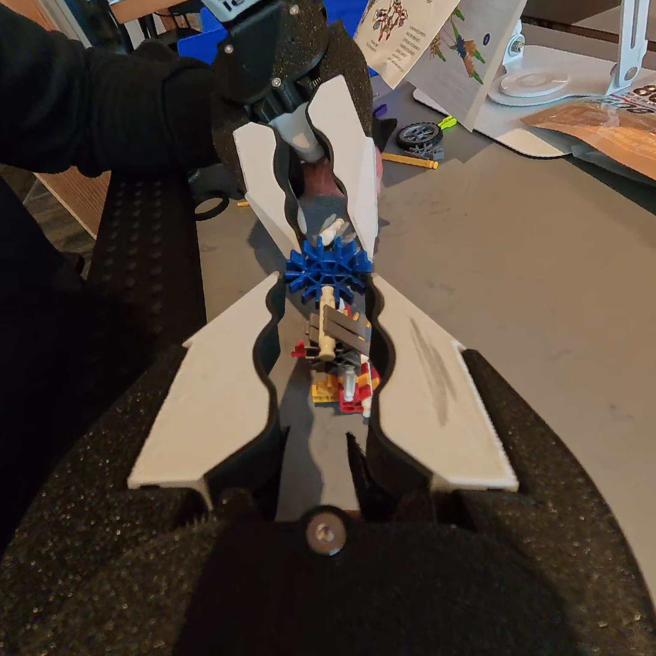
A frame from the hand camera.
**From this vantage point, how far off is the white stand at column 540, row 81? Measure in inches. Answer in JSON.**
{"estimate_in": 13.1}

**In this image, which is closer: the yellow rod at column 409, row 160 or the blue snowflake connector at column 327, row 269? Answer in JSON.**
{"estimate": "blue snowflake connector"}

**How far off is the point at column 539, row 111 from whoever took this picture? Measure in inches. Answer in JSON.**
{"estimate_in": 12.5}

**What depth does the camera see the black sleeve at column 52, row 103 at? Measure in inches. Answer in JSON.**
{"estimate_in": 11.9}

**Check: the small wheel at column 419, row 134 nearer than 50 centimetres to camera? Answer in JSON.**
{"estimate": true}

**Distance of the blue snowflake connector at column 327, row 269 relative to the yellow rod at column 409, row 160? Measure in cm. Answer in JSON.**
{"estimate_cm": 23.2}

